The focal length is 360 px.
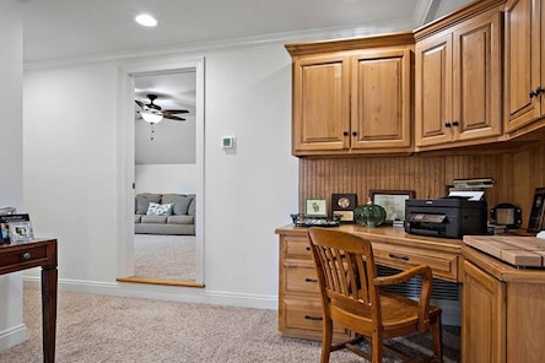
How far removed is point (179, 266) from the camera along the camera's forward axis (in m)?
4.63

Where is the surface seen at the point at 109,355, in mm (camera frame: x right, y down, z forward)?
(-1050, 1129, 2305)

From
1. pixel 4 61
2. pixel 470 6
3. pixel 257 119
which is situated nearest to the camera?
pixel 470 6

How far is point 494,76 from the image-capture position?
2.02 m

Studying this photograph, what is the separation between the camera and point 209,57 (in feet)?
11.4

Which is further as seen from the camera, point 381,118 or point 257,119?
point 257,119

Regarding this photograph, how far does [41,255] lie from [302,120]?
1.95m

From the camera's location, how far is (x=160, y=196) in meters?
8.78

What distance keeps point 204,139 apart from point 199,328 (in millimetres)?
1711

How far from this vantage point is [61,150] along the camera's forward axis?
3.87m

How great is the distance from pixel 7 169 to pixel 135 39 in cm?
164

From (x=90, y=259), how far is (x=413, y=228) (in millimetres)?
3217

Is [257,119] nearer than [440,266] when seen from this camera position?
No

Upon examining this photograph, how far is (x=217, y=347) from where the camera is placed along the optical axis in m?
2.41

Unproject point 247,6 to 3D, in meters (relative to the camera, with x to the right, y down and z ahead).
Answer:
(-0.19, -1.33, 2.79)

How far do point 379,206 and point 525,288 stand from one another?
1.61 metres

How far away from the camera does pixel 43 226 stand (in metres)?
3.91

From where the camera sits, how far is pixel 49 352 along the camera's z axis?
2.06m

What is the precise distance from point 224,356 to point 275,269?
1.05 m

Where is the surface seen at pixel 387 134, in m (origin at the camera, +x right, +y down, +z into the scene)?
(0.85, -0.35, 2.63)

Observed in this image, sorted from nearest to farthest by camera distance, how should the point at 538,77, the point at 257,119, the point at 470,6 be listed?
the point at 538,77 → the point at 470,6 → the point at 257,119

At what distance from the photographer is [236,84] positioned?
11.1ft
